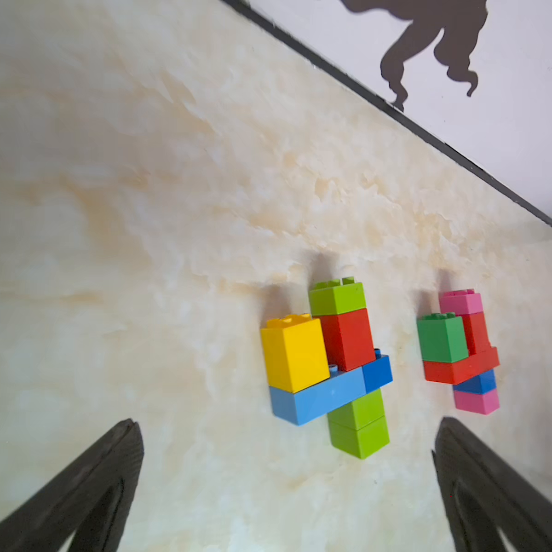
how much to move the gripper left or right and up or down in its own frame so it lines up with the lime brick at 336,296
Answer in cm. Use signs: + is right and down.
[4.0, 3.5]
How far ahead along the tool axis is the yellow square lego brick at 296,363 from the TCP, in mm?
90
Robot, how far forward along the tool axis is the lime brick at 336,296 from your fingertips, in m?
0.132
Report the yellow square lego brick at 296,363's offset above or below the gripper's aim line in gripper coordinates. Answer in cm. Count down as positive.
5.6
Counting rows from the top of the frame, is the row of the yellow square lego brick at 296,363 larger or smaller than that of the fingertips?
smaller
